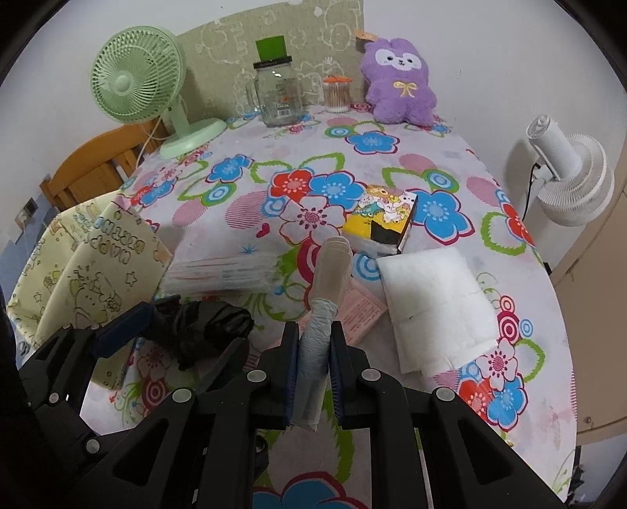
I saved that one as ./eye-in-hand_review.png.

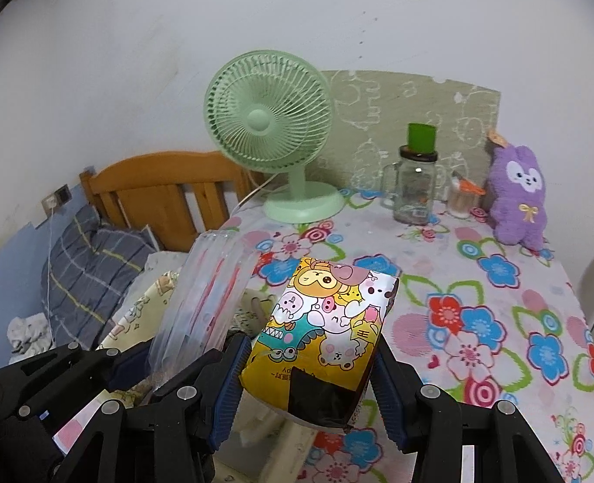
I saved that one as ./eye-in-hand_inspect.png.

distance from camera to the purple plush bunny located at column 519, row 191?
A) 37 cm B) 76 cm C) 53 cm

A

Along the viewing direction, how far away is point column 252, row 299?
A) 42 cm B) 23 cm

B

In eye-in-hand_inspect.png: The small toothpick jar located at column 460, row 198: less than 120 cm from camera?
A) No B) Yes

B

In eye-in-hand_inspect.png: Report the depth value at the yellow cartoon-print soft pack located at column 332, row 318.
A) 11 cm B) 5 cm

A

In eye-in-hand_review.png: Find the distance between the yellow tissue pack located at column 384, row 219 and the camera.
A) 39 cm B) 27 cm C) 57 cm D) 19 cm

D

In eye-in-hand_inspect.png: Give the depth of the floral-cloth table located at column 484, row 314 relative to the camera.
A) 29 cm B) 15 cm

A

